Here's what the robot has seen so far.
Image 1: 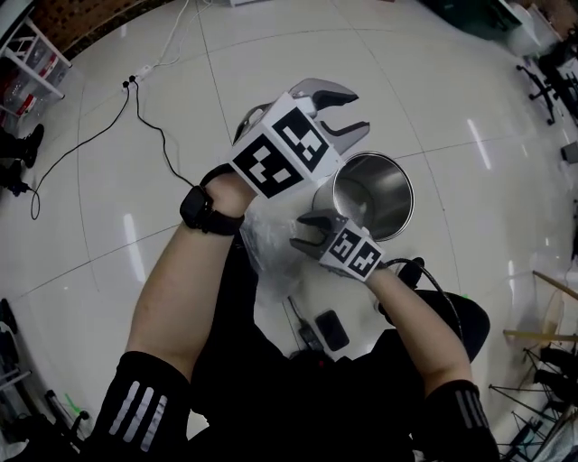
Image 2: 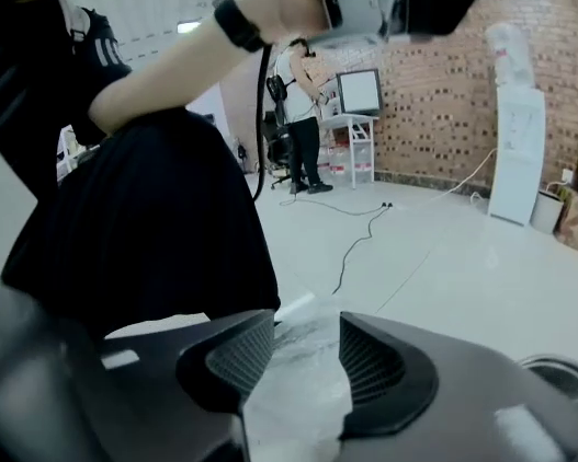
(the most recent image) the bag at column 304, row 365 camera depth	349 millimetres
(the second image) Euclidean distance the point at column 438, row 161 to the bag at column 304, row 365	1866 millimetres
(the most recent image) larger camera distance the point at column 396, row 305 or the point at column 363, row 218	The point at column 363, row 218
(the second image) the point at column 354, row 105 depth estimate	1337 millimetres
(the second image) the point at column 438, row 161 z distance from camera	1125 millimetres
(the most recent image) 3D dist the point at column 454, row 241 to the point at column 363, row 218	547 millimetres
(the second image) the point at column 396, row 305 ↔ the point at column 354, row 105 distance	1780 millimetres
